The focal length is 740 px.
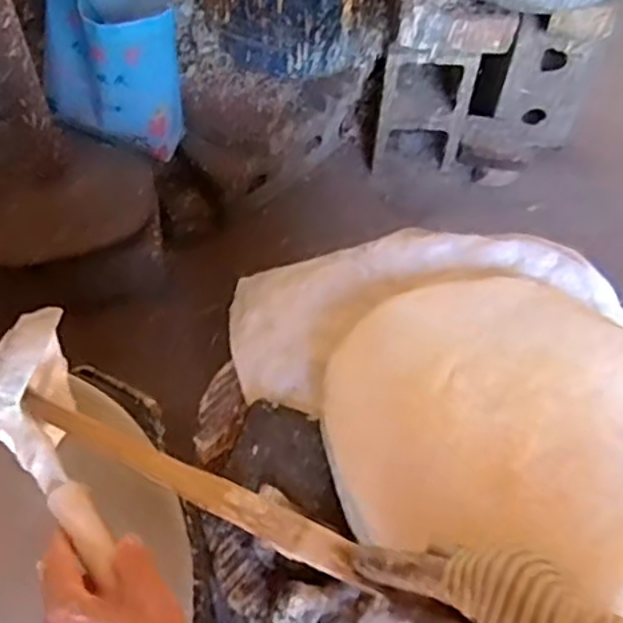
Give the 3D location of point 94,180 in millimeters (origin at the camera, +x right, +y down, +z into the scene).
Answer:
(-450, -270, 1492)

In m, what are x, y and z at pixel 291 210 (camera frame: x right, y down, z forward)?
(-0.051, -0.255, 1.839)

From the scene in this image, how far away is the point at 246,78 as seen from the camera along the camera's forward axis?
1.525m

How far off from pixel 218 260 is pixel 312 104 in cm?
43.3

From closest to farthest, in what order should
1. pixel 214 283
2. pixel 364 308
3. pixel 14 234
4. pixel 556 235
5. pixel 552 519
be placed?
pixel 552 519
pixel 364 308
pixel 14 234
pixel 214 283
pixel 556 235

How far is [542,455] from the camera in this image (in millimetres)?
812

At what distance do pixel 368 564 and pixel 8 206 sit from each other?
122.8 centimetres

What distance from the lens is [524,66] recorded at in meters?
1.690

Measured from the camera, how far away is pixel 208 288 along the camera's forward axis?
5.508 ft

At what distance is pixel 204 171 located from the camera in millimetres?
1620

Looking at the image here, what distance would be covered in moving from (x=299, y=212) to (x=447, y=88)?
1.517 feet

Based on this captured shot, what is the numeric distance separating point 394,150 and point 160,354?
2.664 ft

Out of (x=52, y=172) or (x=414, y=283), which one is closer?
(x=414, y=283)

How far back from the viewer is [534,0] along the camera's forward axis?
1394 mm

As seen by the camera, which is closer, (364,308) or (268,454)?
(268,454)

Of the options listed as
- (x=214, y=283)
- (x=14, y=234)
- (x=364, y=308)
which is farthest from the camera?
(x=214, y=283)

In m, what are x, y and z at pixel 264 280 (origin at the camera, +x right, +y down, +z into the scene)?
(-0.062, -0.042, 0.980)

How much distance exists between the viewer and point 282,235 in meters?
1.807

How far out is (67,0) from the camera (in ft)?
4.351

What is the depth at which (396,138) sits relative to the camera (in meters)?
1.870

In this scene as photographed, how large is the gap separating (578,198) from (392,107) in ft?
1.776

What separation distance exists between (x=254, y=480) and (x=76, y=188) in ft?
2.993
